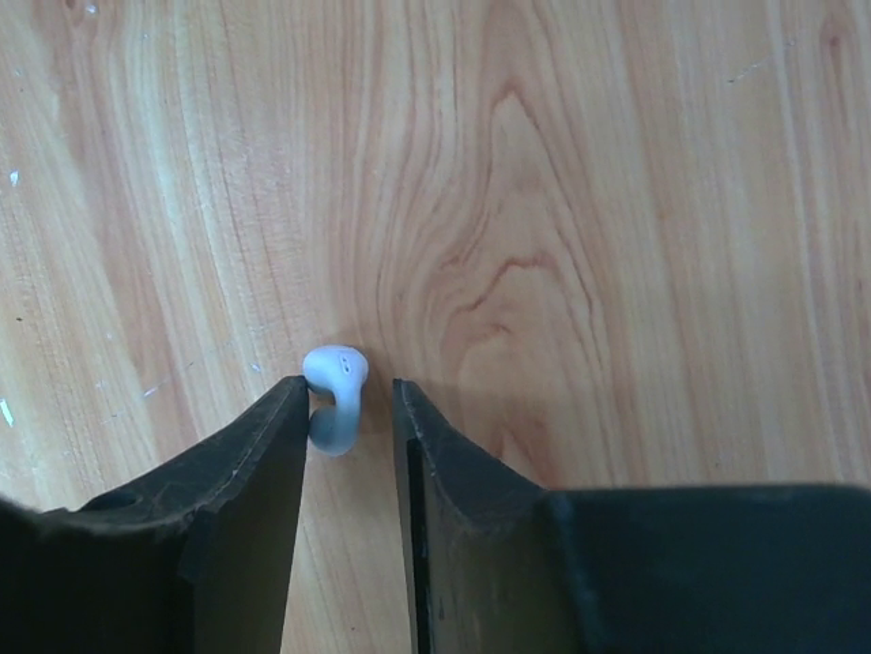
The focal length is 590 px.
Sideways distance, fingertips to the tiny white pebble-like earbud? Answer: 0.4 centimeters to the left
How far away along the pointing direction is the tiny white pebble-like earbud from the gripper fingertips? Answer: 0.5 centimeters
